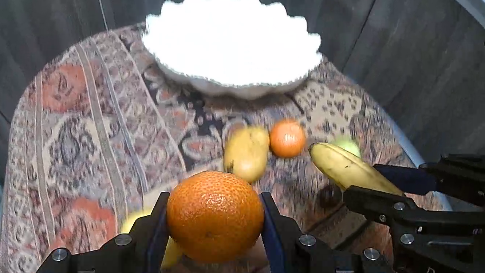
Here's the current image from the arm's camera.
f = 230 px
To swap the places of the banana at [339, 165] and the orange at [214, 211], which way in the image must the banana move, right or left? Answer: Left.
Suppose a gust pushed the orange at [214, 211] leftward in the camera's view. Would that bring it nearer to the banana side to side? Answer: No.
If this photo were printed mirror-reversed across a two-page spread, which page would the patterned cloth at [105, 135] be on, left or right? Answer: Right.
